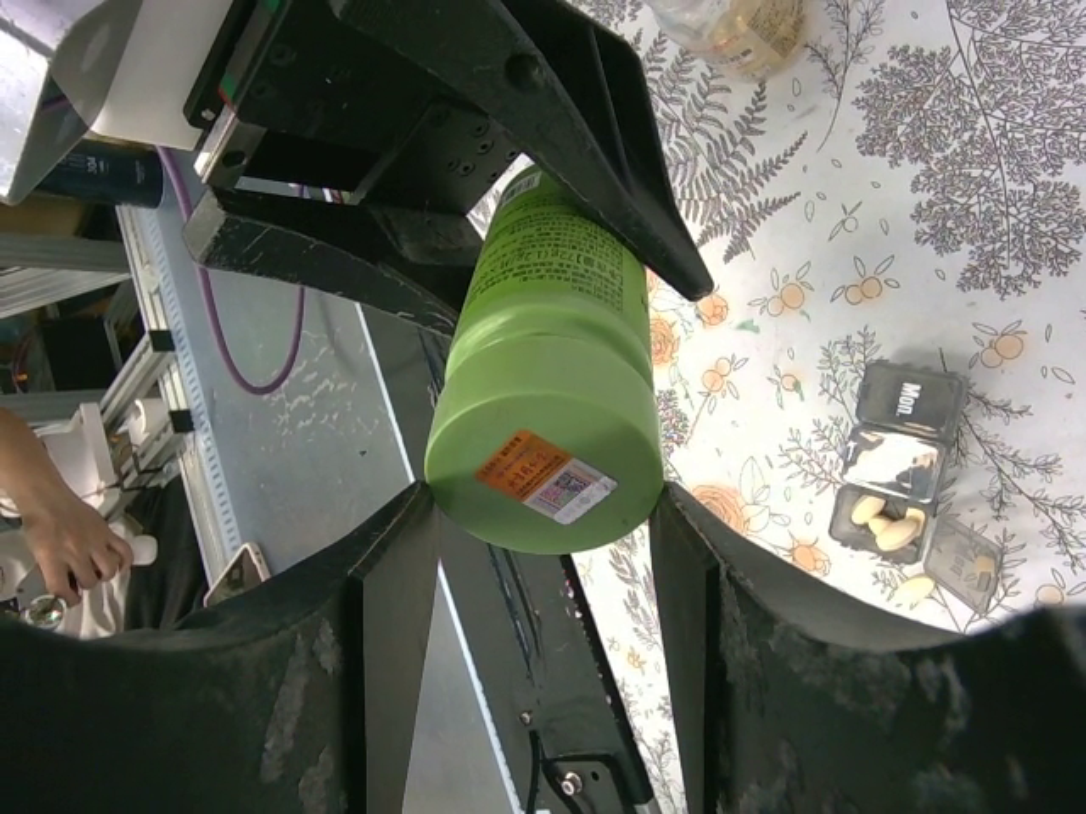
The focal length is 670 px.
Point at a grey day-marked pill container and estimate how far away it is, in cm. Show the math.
Pixel: (962, 560)
Edge pixels: (945, 589), (982, 536)
Apparent size = √((982 - 945)² + (589 - 536)²) = 65 px
True size ≈ 2.9 cm
Depth = focal length × true size / apparent size = 670 × 2.9 / 65 = 29.9 cm
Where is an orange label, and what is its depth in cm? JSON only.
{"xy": [526, 462], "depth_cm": 13.2}
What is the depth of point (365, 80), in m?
0.162
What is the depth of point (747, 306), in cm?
34.6
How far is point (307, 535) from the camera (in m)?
0.655
